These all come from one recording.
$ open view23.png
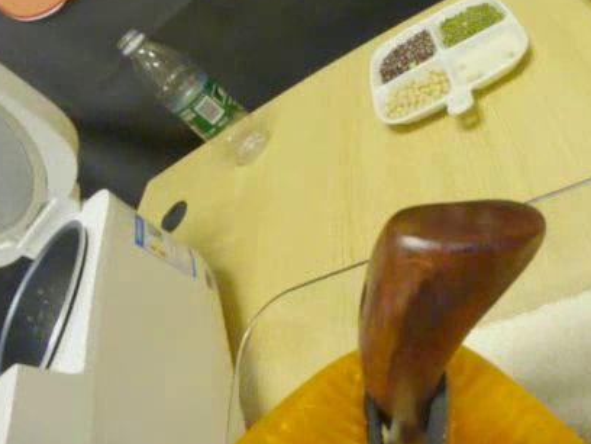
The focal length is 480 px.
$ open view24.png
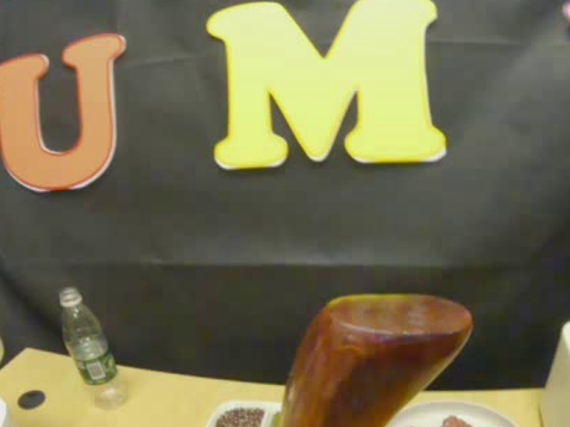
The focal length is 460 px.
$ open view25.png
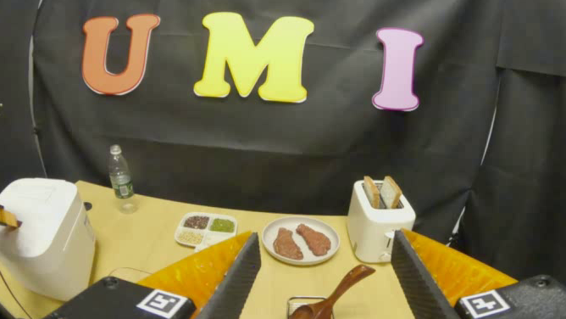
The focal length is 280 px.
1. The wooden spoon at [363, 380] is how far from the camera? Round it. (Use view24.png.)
The camera is 8 cm from the wooden spoon at [363, 380].
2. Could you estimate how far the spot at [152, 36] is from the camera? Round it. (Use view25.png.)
It's roughly 74 cm from the lens.
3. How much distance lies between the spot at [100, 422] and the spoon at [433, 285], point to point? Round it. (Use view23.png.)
It comes to 22 cm.
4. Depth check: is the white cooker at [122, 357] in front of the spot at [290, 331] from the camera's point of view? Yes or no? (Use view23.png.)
Yes.
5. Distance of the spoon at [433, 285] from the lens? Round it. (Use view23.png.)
I'd estimate 8 cm.
